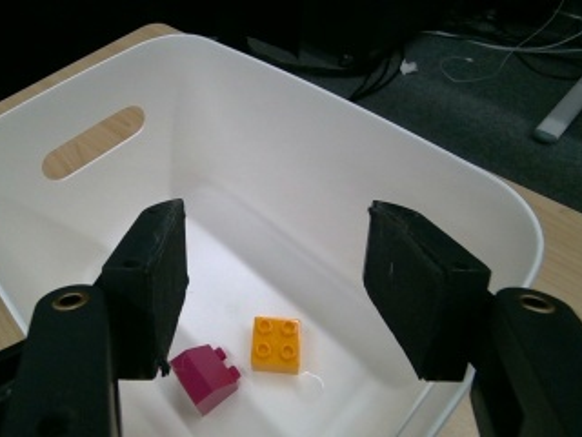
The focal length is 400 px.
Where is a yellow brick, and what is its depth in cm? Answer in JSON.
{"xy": [275, 345], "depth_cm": 25.9}
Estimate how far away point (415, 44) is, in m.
1.637
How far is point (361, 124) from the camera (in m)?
0.209
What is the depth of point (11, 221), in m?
0.249
